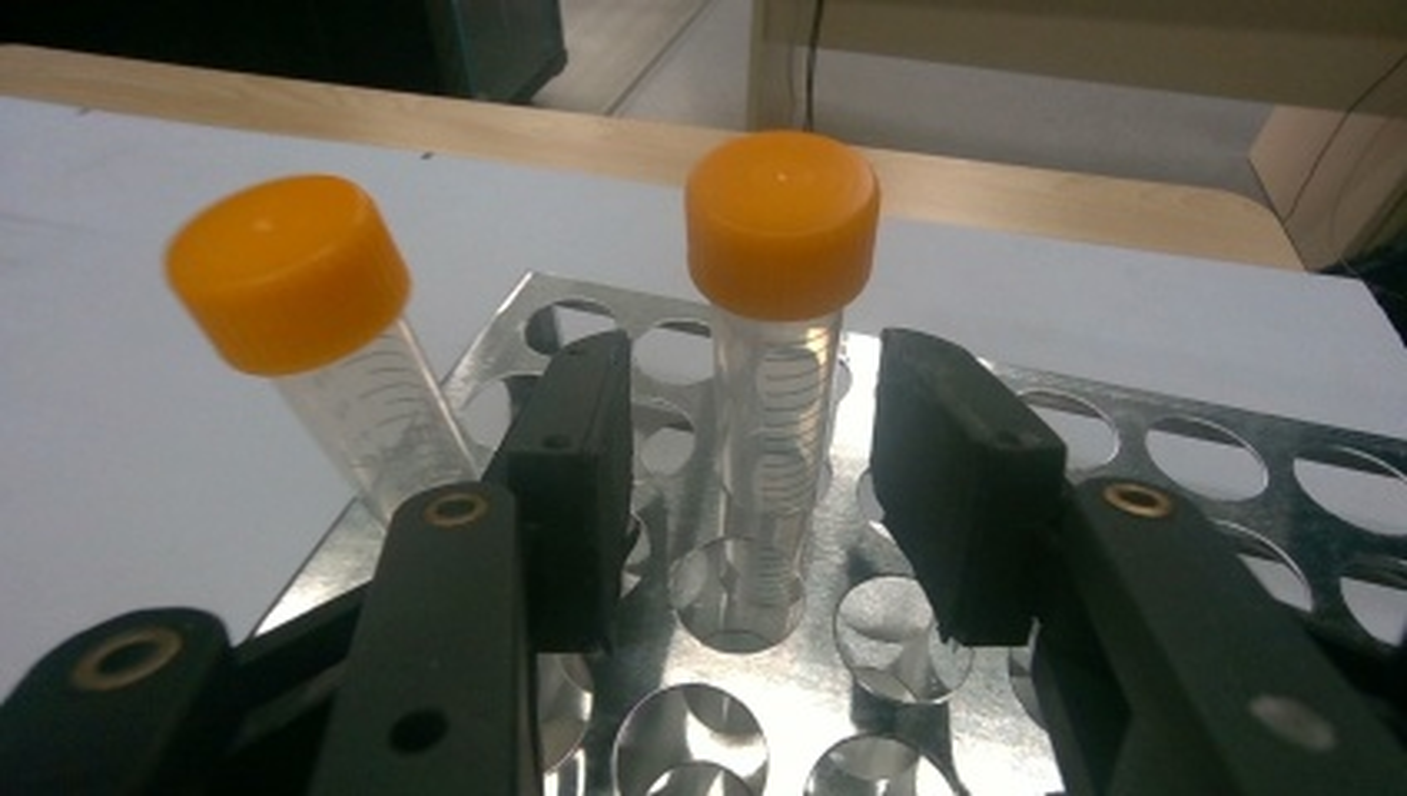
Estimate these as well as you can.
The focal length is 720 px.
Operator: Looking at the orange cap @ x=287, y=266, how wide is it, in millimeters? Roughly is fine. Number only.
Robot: 20
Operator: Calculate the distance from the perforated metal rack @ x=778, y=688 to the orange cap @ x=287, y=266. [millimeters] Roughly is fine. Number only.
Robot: 71
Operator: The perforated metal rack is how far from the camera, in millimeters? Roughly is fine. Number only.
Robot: 87
